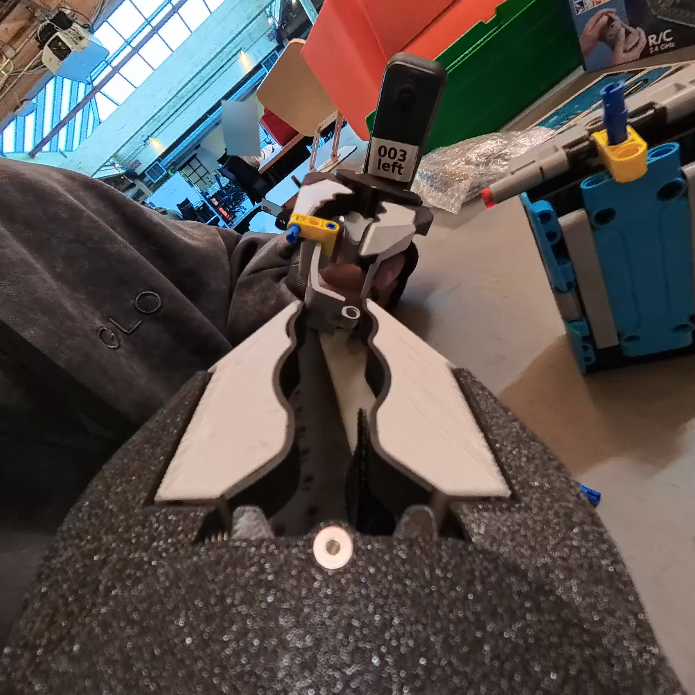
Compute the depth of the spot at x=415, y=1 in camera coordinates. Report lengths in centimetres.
52.1 centimetres
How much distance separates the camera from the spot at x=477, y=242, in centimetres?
30.9 centimetres
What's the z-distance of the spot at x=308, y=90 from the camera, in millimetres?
979 millimetres
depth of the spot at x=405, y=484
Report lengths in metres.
0.069 metres
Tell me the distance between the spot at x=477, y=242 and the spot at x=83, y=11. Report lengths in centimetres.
553.7 centimetres
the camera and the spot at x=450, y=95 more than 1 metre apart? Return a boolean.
false
